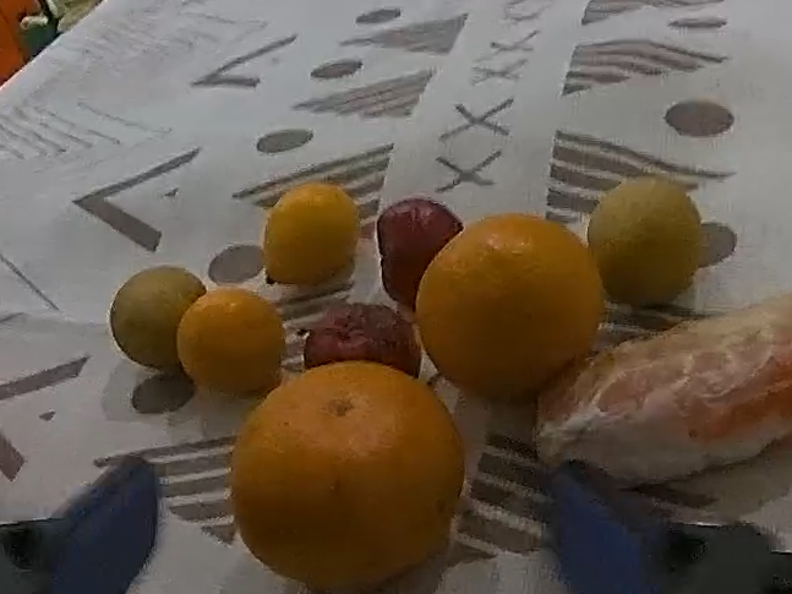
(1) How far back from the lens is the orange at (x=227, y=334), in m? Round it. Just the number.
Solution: 0.21
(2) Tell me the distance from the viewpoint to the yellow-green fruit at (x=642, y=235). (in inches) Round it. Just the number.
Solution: 7
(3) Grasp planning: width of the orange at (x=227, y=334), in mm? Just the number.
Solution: 25
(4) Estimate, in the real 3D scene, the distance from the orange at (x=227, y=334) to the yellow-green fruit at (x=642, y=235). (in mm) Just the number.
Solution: 95
